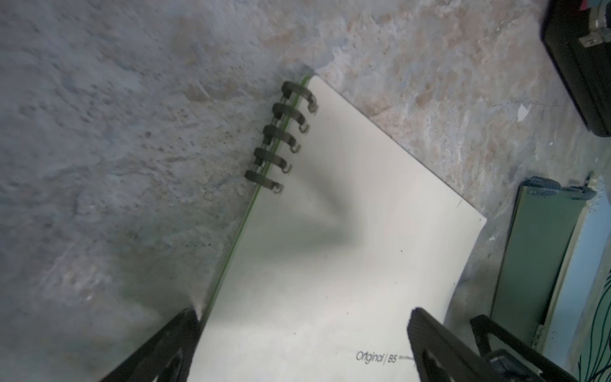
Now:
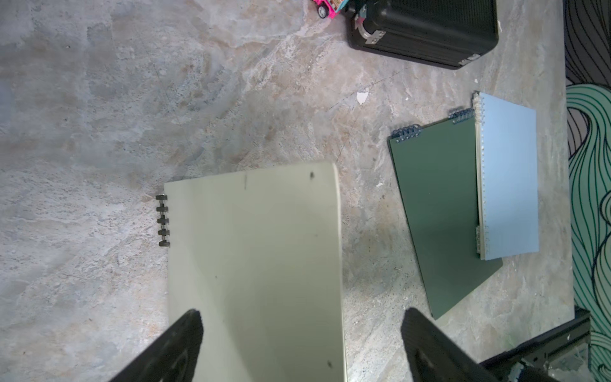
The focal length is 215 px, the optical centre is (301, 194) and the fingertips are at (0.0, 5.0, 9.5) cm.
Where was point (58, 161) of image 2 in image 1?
out of view
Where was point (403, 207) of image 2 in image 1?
[498, 277]
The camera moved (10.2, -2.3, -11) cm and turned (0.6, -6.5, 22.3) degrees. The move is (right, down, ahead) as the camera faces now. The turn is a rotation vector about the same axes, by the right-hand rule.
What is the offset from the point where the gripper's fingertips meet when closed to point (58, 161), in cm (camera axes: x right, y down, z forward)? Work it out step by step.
Same point in image 1: out of view, so can't triangulate
Depth ≈ 17.9 cm
Right of the camera = (x − centre x) × depth / focal length = (58 − 301) × 17.9 / 215 = -20.2 cm
Down from the camera = (y − centre y) × depth / focal length = (161 − 194) × 17.9 / 215 = -2.7 cm
Offset = (right, down, depth) − fingertips = (-20.2, -2.7, 17.9) − (0.0, 5.0, 9.5) = (-20.2, -7.7, 8.4) cm
Would closing now pinch that exact spot? no
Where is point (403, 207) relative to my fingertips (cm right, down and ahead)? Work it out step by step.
Same point in image 1: (498, 277)
Lens distortion: small
Corrected for the turn = (498, 277) rotated by (-0.6, 6.5, -22.3) degrees = (569, 194)
Shift in x = 569 − 403 = 166 px
Pixels from centre = 569 − 301 = 268 px
Depth = (focal length × move right − pixels from centre × move ahead) / shift = (215 × 10.2 − 268 × (-11)) / 166 = (2193 − (-2948)) / 166 = 5141 / 166 = 31.0 cm
Right of the camera ≈ 14.7 cm
Down from the camera ≈ 1.7 cm
Offset = (right, down, depth) − fingertips = (14.7, 1.7, 31.0) − (0.0, 5.0, 9.5) = (14.7, -3.3, 21.5) cm
Would closing now pinch that exact spot? no
